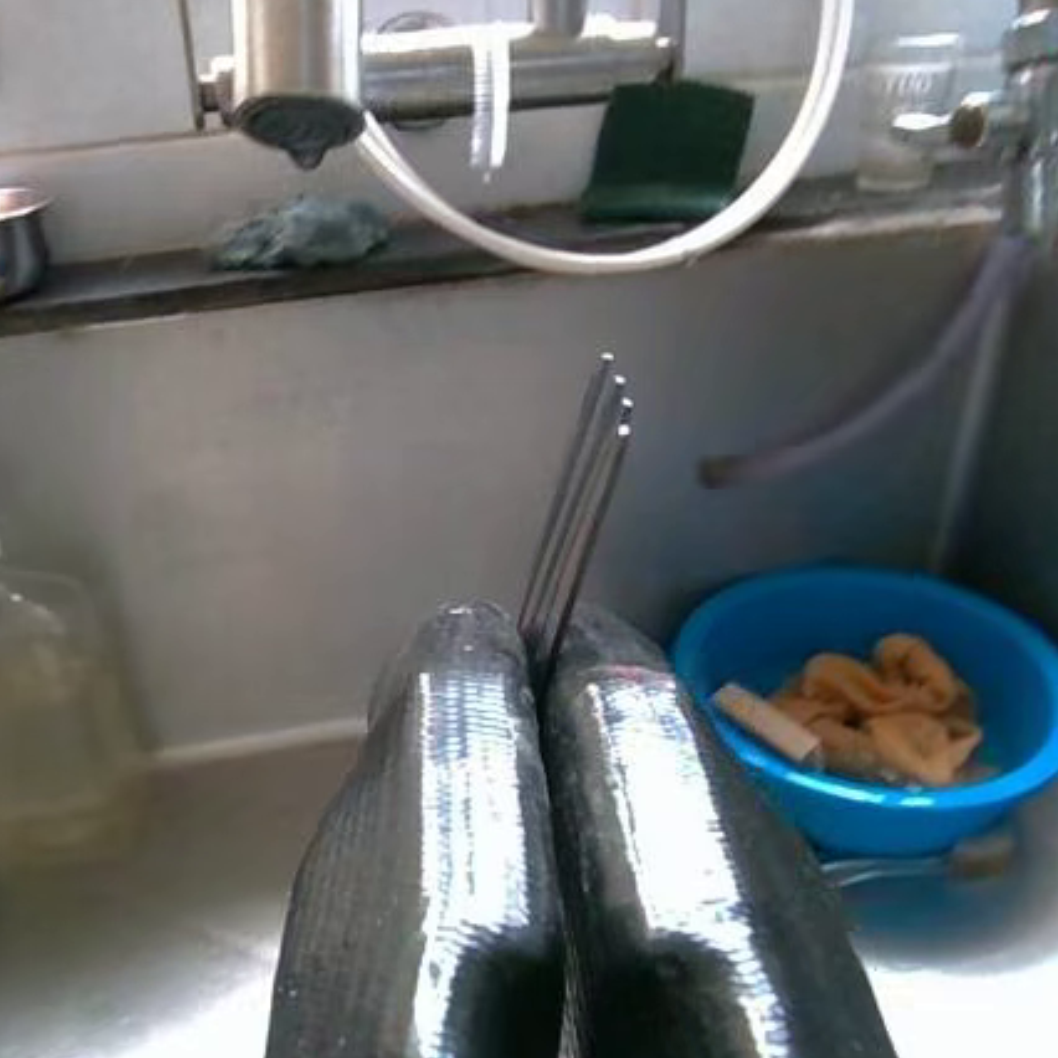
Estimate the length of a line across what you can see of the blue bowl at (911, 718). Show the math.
Real size ≈ 14.7 cm
Opposite edges: (795, 572), (994, 823)
Size in pixels = √((994 − 795)² + (823 − 572)²) = 320 px
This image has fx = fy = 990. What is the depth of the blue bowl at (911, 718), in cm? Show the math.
Depth = focal length × real size / size in pixels = 990 × 14.7 / 320 = 45.5 cm
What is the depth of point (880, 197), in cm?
43.9
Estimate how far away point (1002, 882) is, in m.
0.404
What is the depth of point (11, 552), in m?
0.415
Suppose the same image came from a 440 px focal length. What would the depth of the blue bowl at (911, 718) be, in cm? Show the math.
Depth = focal length × real size / size in pixels = 440 × 14.7 / 320 = 20.2 cm
